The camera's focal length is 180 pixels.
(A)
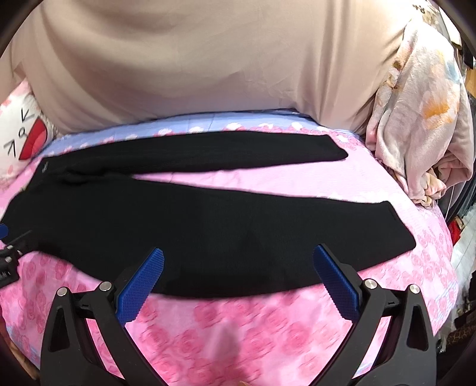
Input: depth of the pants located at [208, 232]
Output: 21.9 cm.
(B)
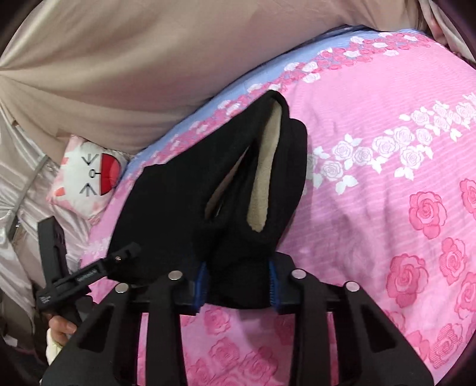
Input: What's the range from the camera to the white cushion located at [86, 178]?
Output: 59.9 cm.
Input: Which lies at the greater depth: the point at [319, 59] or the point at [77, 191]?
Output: The point at [77, 191].
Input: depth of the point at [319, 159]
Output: 16.6 cm.
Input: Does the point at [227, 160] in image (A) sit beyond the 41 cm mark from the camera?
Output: No.
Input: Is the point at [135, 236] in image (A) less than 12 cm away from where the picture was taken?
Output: No.
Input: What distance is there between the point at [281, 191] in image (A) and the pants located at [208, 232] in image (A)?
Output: 13.8 cm.
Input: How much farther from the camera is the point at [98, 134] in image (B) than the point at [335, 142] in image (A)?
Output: 14.0 cm.
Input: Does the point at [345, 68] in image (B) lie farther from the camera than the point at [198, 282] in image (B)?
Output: Yes.
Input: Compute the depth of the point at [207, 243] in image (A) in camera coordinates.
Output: 20.8 cm.
